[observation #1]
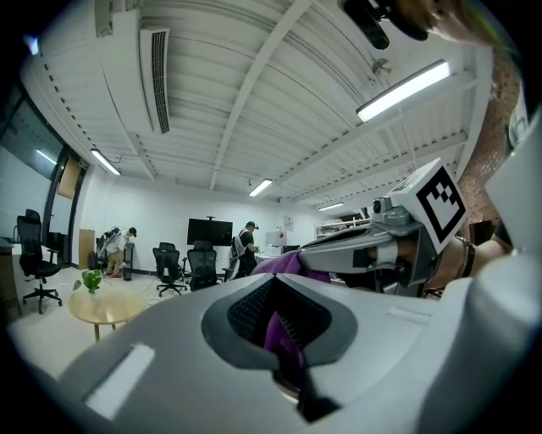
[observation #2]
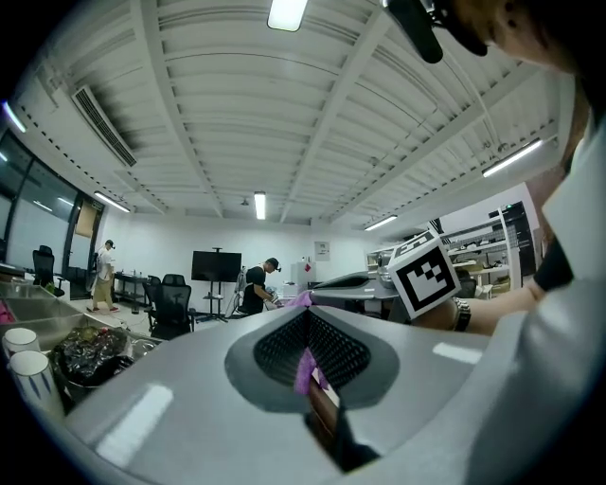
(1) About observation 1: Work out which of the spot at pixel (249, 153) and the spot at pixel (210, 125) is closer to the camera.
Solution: spot at pixel (210, 125)
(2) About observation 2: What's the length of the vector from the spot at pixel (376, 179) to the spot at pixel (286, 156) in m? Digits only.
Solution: 2.05
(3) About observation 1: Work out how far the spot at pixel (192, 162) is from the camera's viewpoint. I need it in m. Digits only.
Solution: 2.82
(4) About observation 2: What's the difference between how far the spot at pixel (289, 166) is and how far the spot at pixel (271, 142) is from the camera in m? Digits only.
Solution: 0.50
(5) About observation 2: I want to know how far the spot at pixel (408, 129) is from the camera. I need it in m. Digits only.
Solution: 1.75
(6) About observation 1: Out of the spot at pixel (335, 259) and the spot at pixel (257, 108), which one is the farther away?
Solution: spot at pixel (257, 108)
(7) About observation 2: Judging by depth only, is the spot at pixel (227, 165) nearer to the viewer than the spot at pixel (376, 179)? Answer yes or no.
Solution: Yes.
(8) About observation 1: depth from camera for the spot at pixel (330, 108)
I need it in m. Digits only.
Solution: 1.66
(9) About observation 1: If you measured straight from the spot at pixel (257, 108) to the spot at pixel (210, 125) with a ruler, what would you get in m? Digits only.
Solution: 0.90
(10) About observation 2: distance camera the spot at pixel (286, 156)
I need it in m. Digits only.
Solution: 2.36
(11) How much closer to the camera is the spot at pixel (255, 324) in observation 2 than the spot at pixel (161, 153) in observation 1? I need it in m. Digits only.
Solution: 2.30
